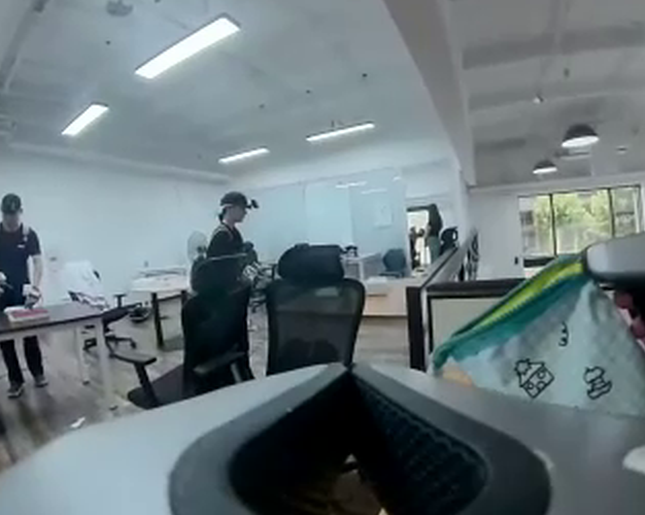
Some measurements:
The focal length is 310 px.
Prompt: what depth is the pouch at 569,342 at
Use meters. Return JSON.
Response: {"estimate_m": 0.17}

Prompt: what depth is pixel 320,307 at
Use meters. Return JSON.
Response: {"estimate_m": 1.45}

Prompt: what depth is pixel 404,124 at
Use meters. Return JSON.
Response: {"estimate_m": 5.52}

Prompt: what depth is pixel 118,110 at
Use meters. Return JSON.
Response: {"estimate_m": 4.58}

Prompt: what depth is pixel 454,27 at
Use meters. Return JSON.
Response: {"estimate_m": 3.13}

